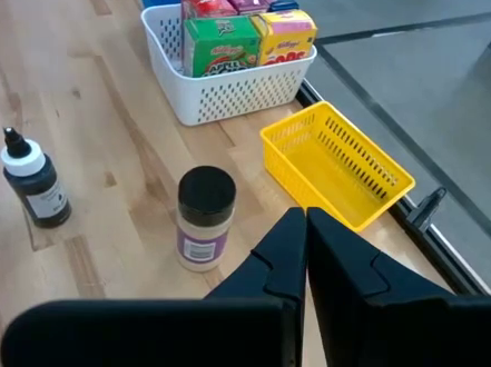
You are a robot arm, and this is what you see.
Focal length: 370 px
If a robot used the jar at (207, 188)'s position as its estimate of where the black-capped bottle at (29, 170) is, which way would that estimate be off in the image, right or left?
Right
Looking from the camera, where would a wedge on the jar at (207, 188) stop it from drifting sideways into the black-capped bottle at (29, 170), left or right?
Left
